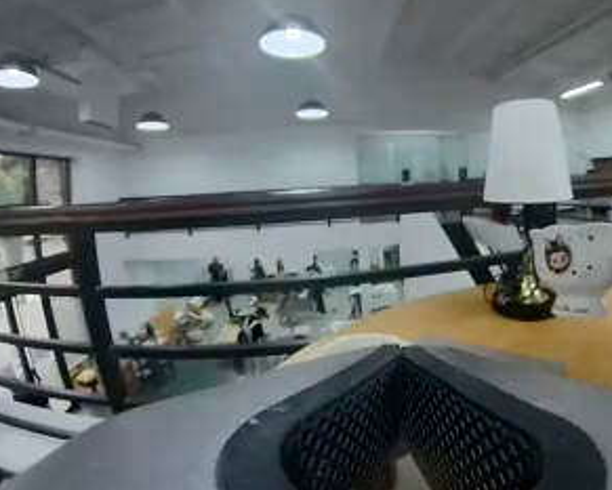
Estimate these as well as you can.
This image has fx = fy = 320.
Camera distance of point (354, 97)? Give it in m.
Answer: 5.136 m
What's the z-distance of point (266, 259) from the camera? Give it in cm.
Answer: 615.3 cm
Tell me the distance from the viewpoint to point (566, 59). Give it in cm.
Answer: 371.2 cm
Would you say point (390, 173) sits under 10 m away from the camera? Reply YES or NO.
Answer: YES
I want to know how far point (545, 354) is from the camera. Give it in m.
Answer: 0.357 m
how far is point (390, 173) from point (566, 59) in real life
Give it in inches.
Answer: 155.5 in
